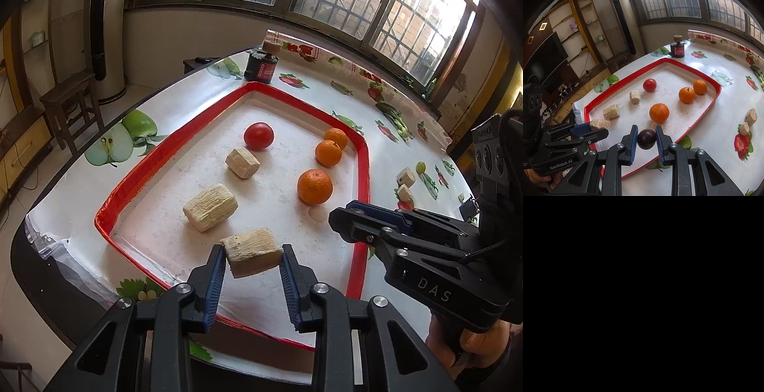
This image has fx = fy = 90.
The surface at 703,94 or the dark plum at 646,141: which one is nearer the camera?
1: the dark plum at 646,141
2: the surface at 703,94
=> 1
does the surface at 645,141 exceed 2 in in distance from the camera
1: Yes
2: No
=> 1
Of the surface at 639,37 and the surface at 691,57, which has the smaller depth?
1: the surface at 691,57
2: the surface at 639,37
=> 1
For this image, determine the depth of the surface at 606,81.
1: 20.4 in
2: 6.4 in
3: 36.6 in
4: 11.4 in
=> 4
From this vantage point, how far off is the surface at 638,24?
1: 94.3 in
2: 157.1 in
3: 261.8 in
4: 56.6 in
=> 4
